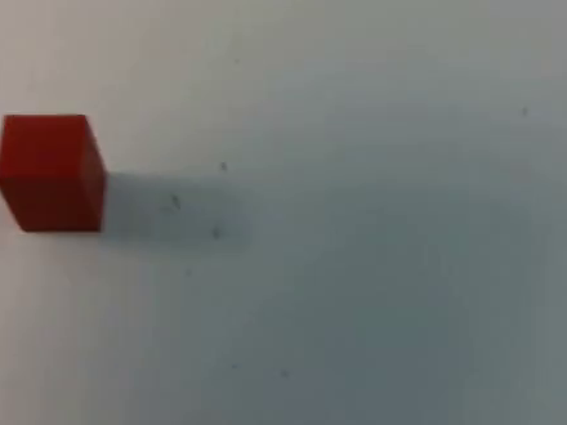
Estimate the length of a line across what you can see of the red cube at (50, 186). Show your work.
Real span ≈ 7.0 cm
Edges: (50, 115), (50, 231)
Span in pixels = 231 - 115 = 116 px
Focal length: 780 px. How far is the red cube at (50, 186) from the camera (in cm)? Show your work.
Depth = focal length * real span / span in pixels = 780 * 7.0 / 116 = 47.1 cm
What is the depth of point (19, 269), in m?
0.478
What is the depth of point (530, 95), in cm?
55.4
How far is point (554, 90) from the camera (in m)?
0.557
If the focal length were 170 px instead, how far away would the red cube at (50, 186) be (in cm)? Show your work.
Depth = focal length * real span / span in pixels = 170 * 7.0 / 116 = 10.3 cm
